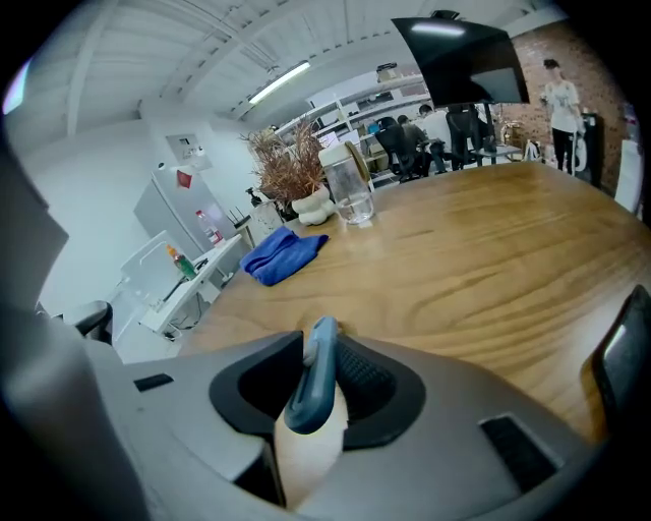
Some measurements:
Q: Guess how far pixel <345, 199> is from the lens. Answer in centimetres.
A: 29.5 cm
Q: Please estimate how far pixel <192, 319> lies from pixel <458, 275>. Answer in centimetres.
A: 191.6 cm
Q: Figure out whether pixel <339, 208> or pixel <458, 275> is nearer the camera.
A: pixel <458, 275>
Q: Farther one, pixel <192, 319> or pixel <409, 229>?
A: pixel <192, 319>
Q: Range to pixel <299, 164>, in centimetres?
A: 31.1 cm
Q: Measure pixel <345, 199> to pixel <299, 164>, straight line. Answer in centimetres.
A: 13.6 cm
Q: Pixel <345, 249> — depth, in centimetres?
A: 26.7 cm
